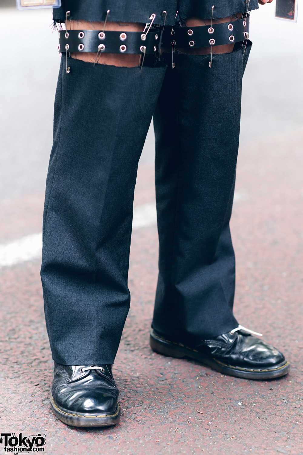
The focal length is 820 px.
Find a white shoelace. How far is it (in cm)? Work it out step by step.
Pixel: (245, 330)
Endpoints: (232, 329), (262, 334)
Size in pixels = √((262 − 232)² + (334 − 329)²) = 30 px
True size ≈ 5.8 cm
Depth = focal length × true size ÷ size in pixels = 820 × 5.8 ÷ 30 = 158.5 cm
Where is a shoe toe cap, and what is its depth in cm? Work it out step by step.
Pixel: (88, 401)
Endpoints: (56, 401), (117, 401)
Size in pixels = 117 − 56 = 61 px
True size ≈ 9.7 cm
Depth = focal length × true size ÷ size in pixels = 820 × 9.7 ÷ 61 = 130.4 cm
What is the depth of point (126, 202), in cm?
132.2
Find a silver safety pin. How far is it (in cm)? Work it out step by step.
Pixel: (67, 45)
Endpoints: (67, 11), (67, 73)
Size in pixels = 73 − 11 = 62 px
True size ≈ 9.6 cm
Depth = focal length × true size ÷ size in pixels = 820 × 9.6 ÷ 62 = 127.0 cm
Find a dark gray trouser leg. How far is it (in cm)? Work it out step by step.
Pixel: (93, 205)
Endpoints: (77, 362), (107, 67)
Size in pixels = √((107 − 77)² + (362 − 67)²) = 297 px
True size ≈ 47.6 cm
Depth = focal length × true size ÷ size in pixels = 820 × 47.6 ÷ 297 = 131.4 cm
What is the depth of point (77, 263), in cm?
131.3
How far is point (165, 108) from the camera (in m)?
1.417
